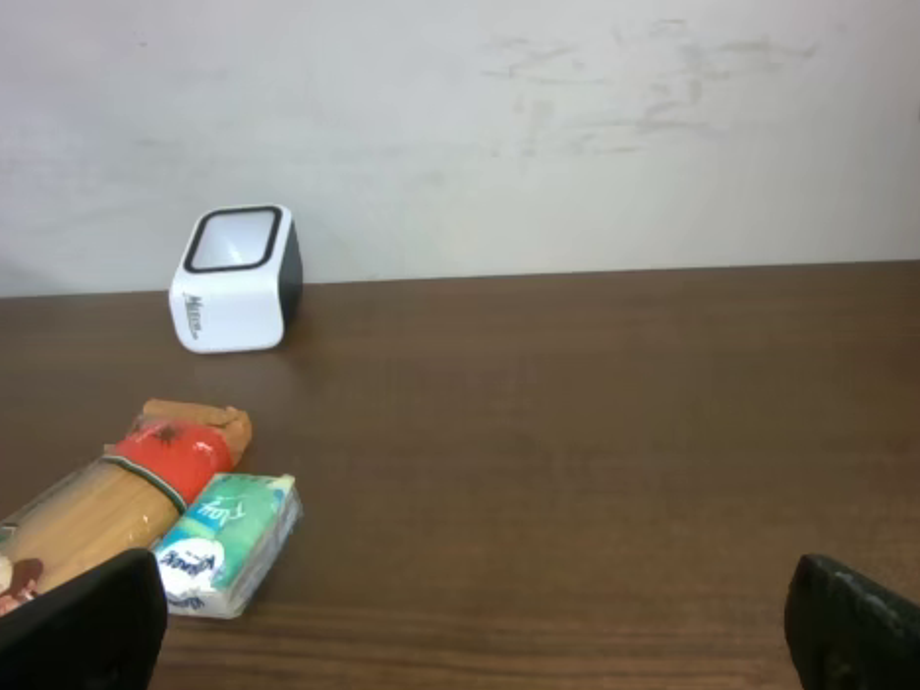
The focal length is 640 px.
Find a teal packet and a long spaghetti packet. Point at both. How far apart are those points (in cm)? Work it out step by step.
Teal packet: pixel (217, 551), depth: about 29.9 cm
Long spaghetti packet: pixel (113, 508), depth: about 32.5 cm
Offset across the image: about 6.6 cm
Depth offset = 32.5 - 29.9 = 2.6 cm
Distance = sqrt(offset across the image^2 + depth offset^2) = sqrt(6.6^2 + 2.6^2) = 7.1 cm
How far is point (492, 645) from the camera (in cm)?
27.8
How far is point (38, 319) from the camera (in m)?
0.632
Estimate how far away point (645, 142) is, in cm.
56.3
